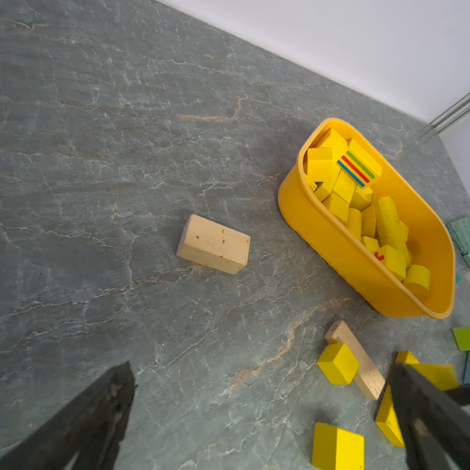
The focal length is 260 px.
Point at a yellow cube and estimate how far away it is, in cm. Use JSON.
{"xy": [338, 363], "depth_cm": 24.9}
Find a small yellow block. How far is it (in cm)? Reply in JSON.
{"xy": [416, 281], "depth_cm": 32.3}
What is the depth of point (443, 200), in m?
0.56
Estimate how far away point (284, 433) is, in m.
0.23
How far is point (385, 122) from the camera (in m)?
0.58
